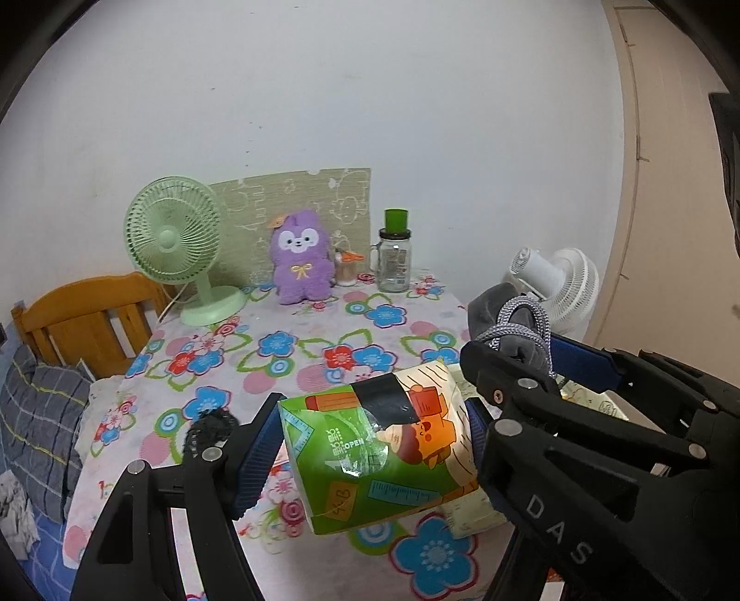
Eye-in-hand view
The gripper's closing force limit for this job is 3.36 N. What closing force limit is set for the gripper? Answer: The closing force limit is 3.36 N.
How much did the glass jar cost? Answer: Can't tell from the photo
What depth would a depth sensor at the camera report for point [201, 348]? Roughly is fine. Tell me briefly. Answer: Approximately 19 in.
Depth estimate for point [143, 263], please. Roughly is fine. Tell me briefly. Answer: Maybe 16 in.
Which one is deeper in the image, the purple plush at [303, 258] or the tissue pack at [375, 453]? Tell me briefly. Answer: The purple plush sits farther back.
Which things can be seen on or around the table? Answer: Two fans, a plush toy, a glass jar, a patterned packet, a wooden chair
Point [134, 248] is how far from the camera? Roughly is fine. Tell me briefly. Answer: 15 in from the camera.
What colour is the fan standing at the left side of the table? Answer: The fan on the left is light green.
